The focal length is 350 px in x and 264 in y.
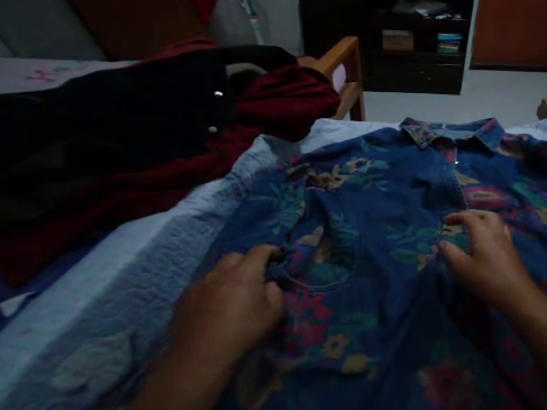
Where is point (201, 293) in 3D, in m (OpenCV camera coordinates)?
(-0.051, 0.093, 0.352)

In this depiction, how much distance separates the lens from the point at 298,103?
0.536 meters

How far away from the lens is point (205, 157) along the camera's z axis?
492 mm

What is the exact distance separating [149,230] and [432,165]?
16.43 inches

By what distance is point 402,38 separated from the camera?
61.06 inches

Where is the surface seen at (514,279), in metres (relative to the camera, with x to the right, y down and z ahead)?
(0.205, 0.094, 0.279)

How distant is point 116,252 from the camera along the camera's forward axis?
1.381 feet

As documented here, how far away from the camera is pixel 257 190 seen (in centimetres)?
54.9

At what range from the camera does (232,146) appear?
0.510m

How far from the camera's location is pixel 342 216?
1.653 ft

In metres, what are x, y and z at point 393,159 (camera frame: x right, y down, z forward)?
(0.203, -0.101, 0.593)

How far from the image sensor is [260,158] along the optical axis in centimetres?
56.0

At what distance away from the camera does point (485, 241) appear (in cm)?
31.2

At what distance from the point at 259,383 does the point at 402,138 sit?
0.505 m

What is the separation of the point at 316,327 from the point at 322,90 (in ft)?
1.413
